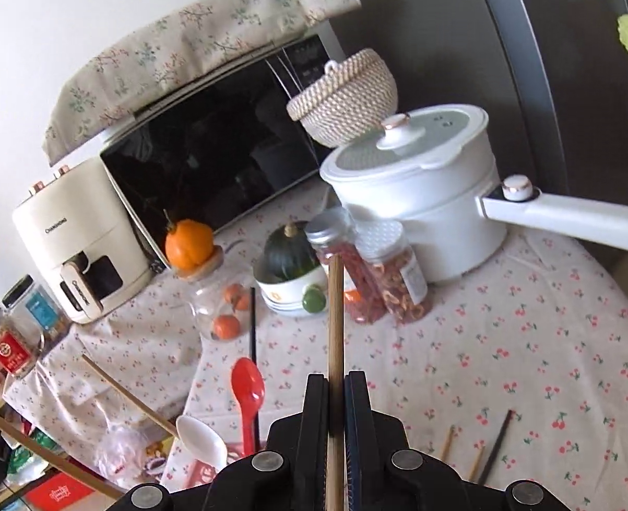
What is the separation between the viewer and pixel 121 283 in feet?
2.332

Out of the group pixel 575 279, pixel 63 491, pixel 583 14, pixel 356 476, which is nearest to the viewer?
pixel 356 476

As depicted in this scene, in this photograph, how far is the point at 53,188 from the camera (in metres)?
0.611

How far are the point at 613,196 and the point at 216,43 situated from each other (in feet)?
2.718

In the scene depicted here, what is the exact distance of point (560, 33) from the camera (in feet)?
1.497

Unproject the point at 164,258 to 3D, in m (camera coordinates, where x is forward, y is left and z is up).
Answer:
(0.678, 0.278, -0.003)

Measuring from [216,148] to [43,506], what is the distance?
117.5 cm

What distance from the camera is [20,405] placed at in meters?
0.643

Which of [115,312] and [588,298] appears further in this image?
[115,312]

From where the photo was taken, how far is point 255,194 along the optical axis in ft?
2.341

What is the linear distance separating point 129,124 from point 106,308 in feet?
1.208

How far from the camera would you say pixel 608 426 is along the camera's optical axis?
0.768 ft

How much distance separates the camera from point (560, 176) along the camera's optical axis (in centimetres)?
55.3

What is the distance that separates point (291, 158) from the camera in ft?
2.354

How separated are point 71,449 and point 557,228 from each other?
105.1cm

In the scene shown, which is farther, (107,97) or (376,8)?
(376,8)

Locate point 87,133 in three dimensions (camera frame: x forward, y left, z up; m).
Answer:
(0.516, 0.360, 0.198)

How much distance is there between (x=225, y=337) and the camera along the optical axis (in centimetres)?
60.7

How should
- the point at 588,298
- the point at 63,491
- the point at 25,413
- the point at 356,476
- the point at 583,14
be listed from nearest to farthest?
the point at 356,476 < the point at 588,298 < the point at 583,14 < the point at 25,413 < the point at 63,491

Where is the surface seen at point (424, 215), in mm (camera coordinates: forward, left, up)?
(434, -128, 48)

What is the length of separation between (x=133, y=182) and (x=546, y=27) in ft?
2.386

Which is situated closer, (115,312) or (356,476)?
(356,476)

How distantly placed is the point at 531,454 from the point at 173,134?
0.675 m
